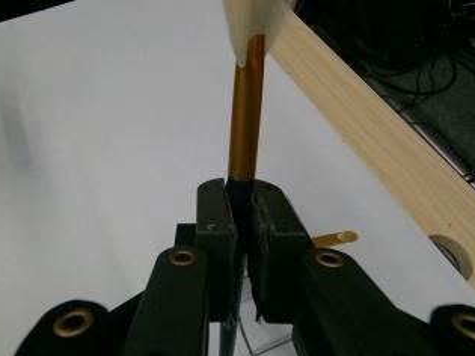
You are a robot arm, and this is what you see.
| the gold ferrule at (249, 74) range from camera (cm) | 8.2 |
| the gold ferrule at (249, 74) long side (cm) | 3.7 |
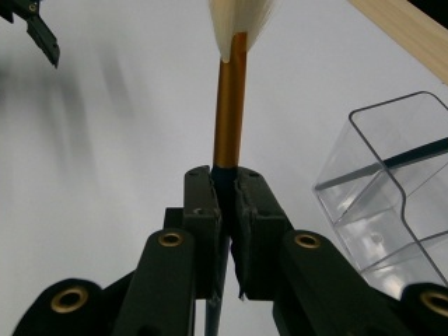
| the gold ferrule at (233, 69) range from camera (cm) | 8.3 |
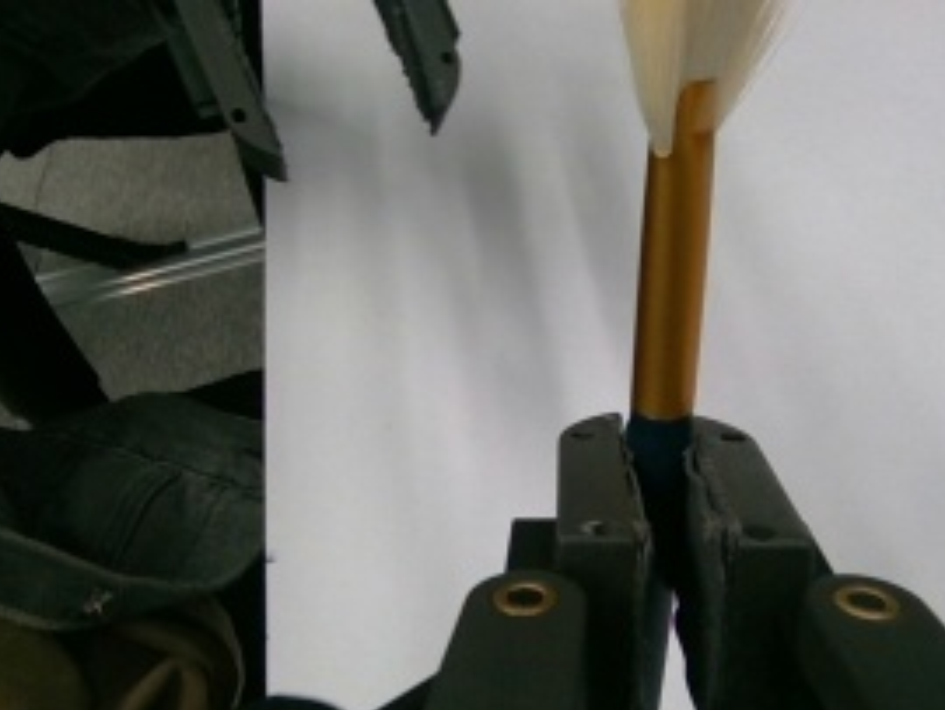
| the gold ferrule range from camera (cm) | 8.3 |
